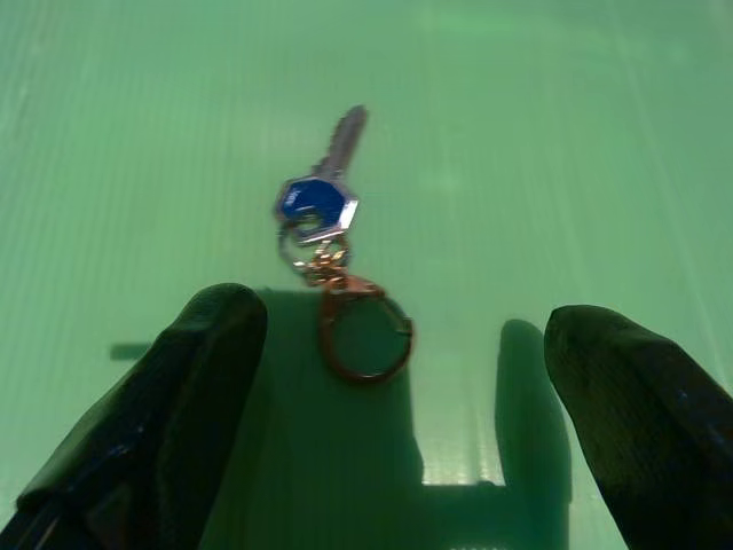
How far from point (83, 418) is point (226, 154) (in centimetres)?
8.3

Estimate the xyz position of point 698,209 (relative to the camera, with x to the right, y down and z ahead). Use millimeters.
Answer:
(101, -21, 144)

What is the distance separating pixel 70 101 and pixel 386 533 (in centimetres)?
13.8

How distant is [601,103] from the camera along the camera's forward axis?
156mm

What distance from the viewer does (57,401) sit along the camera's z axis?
0.102 meters

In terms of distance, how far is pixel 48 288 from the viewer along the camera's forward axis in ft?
0.361

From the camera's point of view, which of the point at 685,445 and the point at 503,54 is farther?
the point at 503,54

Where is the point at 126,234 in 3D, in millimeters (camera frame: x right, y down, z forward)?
(-61, -11, 116)

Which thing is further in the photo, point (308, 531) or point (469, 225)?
point (469, 225)

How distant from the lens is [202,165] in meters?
0.126

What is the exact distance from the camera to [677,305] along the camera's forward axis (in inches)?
5.13

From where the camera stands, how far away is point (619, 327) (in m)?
0.081

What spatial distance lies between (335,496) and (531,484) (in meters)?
0.045

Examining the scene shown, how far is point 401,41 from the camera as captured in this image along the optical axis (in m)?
0.153

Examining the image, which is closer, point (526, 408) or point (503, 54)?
point (526, 408)

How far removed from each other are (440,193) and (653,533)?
0.092 m

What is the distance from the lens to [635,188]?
14.4cm
